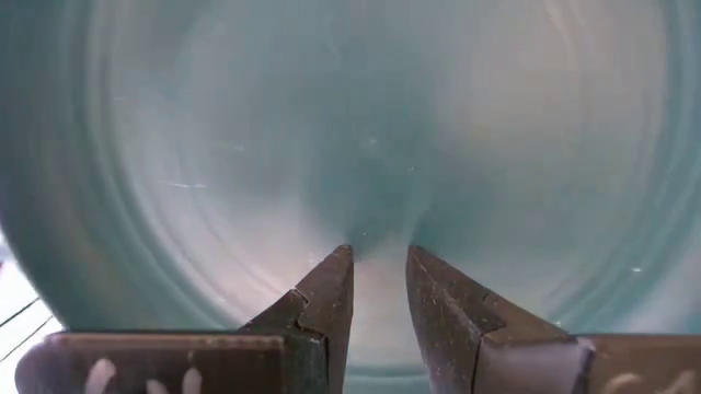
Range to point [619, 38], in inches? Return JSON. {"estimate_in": 3.4}
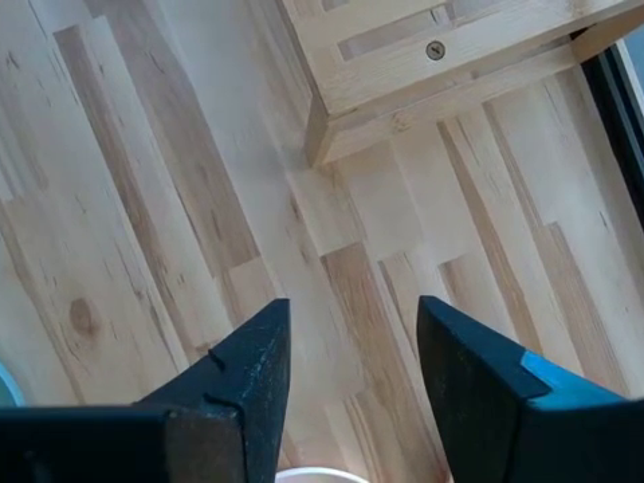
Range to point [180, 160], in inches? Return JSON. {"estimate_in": 14.0}
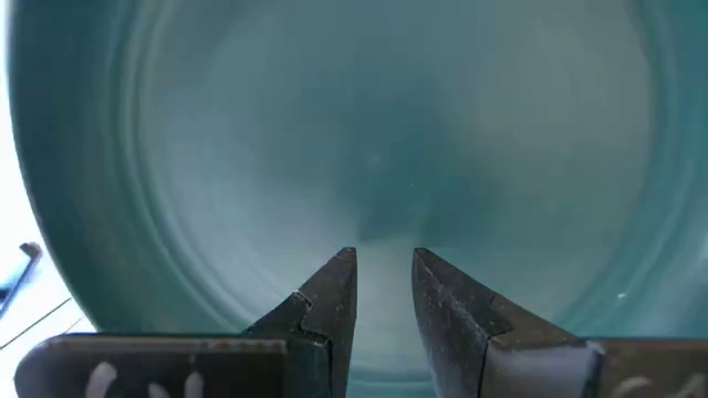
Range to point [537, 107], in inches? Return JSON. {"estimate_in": 3.9}
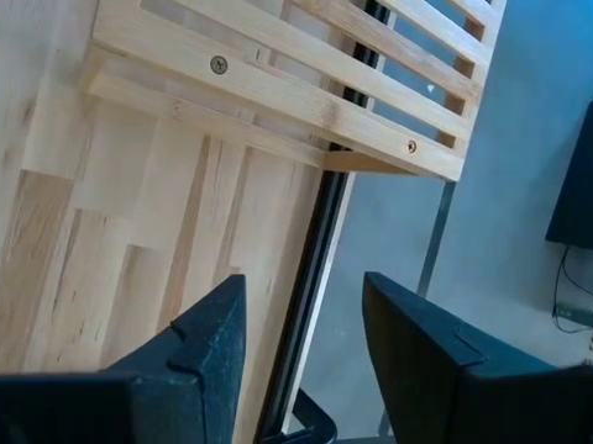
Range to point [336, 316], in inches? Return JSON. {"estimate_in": 67.4}
